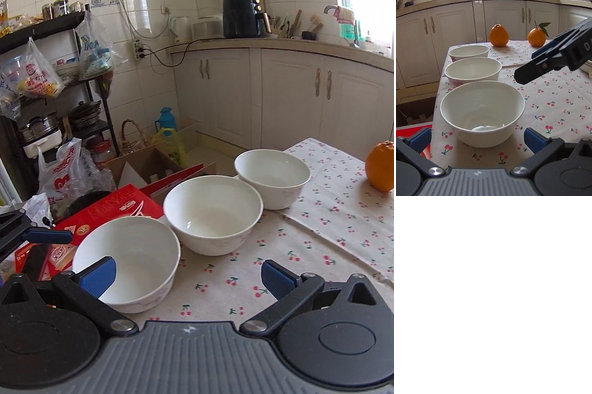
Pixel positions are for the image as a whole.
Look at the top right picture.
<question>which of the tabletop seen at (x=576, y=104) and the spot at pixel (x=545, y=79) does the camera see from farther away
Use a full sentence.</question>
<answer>Of the two, the tabletop seen at (x=576, y=104) and the spot at pixel (x=545, y=79), the farther is the spot at pixel (x=545, y=79).</answer>
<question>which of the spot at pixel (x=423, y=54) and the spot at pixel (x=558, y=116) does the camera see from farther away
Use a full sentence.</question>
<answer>Of the two, the spot at pixel (x=423, y=54) and the spot at pixel (x=558, y=116), the farther is the spot at pixel (x=423, y=54).</answer>
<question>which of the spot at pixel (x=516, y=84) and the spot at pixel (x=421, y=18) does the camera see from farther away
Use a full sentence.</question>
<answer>Of the two, the spot at pixel (x=516, y=84) and the spot at pixel (x=421, y=18), the farther is the spot at pixel (x=421, y=18).</answer>
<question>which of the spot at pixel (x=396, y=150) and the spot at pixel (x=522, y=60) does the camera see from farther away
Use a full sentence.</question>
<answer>Of the two, the spot at pixel (x=396, y=150) and the spot at pixel (x=522, y=60), the farther is the spot at pixel (x=522, y=60).</answer>
